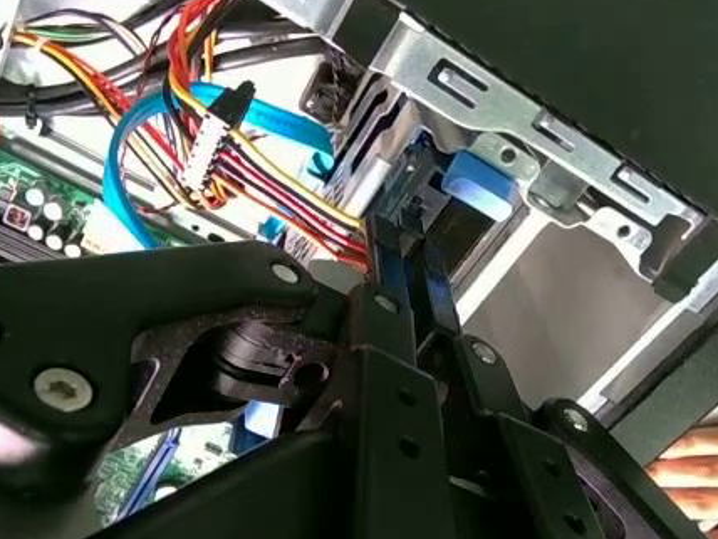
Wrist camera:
Query: How far is the surface at 37,518 from me, looking through this camera, in mm? Digits only.
Result: 67
Query: So how far away from us is the surface at 148,319 in this picture, in mm? Digits only.
Result: 86
Query: What depth does the camera see the surface at 10,256 at, in mm? Digits only.
Result: 313
Query: Report the depth value at the surface at 619,467. Give it in mm. Digits only.
Result: 110
Query: Can you tell how far the surface at 260,511 is from the camera, in mm? Digits only.
Result: 73
Query: The surface at 165,402 or the surface at 510,89: which one is farther away from the camera?
Result: surface at 510,89
Query: What's the spatial distance between the surface at 148,319 and the surface at 260,511, in mm? Digits only.
Result: 30
